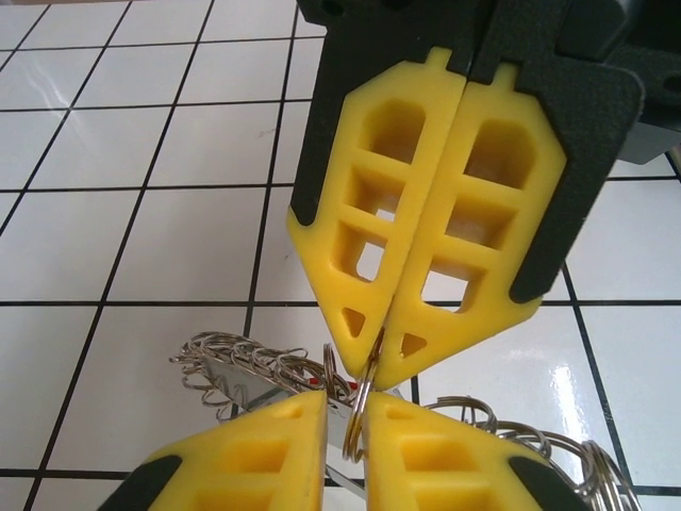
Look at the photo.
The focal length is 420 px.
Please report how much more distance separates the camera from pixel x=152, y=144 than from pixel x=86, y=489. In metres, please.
It's 0.139 meters farther away.
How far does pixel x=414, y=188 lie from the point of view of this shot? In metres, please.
Close to 0.076 meters.
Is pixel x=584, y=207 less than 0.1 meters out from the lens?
yes
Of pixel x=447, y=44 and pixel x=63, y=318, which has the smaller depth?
The nearer one is pixel x=447, y=44.
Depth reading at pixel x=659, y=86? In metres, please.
Close to 0.091 meters.
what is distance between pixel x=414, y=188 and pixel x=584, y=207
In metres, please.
Best guess: 0.028 meters.
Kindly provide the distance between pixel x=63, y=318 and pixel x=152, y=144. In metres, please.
0.162 meters or so.
